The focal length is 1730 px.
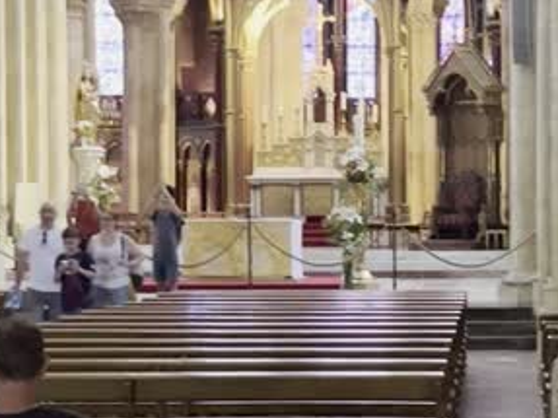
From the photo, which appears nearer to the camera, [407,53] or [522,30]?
[522,30]

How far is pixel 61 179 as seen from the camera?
98.1 feet

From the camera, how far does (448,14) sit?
173 ft

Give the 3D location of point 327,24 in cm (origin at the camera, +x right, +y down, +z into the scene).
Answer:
(136, -514, 4824)

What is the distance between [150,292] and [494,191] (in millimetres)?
11775

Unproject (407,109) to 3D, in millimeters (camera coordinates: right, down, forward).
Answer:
(2880, -2228, 38780)

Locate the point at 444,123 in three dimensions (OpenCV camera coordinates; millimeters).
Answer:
(3442, -1785, 35950)

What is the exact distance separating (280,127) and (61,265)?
2418 centimetres

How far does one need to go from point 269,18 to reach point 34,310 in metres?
23.0

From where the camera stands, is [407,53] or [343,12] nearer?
[407,53]

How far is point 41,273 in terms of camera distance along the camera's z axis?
15.6 meters

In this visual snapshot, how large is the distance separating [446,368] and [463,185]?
25.6m

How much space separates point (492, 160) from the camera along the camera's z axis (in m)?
35.6

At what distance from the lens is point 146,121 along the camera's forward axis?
35957 millimetres

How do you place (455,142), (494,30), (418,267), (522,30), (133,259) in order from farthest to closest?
(494,30) > (455,142) > (418,267) > (522,30) > (133,259)

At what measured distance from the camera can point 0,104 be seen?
2802 cm

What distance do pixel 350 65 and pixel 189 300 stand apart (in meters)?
32.5

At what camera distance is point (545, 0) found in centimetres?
1849

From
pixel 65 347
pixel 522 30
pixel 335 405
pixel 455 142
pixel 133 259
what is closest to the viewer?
pixel 335 405

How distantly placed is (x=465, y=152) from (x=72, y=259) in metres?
21.1

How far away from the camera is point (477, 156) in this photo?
117 ft

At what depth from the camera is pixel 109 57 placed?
51.4 m

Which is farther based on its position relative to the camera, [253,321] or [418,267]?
[418,267]
